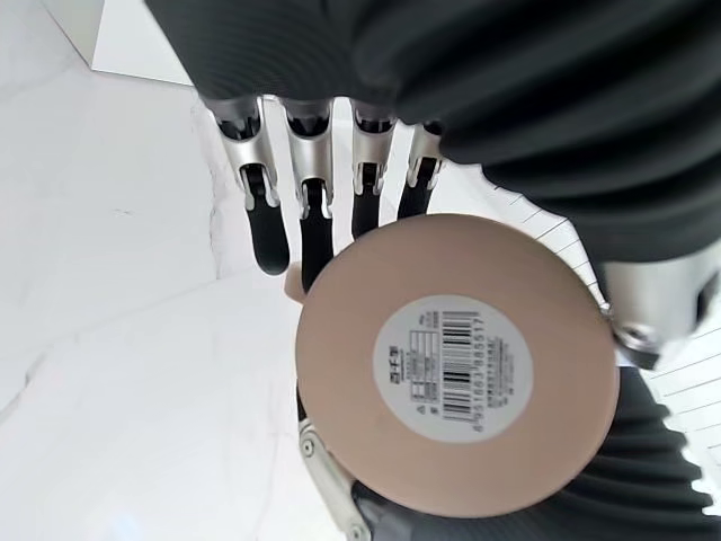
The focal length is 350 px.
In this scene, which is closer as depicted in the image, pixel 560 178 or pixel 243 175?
pixel 560 178

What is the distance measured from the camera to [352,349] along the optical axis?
0.413ft

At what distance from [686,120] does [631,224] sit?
1.9cm

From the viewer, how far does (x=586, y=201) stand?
2.52 inches

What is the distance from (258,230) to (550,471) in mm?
137

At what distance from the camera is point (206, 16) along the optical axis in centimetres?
6.7

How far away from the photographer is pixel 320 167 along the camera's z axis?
14.1 cm

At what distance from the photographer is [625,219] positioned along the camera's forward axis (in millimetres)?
61

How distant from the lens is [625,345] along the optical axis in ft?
0.287

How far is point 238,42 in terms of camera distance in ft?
0.224

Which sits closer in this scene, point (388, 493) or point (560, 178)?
point (560, 178)

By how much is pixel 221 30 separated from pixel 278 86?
0.014 meters

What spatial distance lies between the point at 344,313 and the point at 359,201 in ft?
0.280

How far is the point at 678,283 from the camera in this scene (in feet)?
0.225

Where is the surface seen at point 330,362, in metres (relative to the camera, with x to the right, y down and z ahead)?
(-0.013, 0.027, 0.127)

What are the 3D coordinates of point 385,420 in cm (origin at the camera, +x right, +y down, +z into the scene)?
(0.6, 4.5, 12.1)
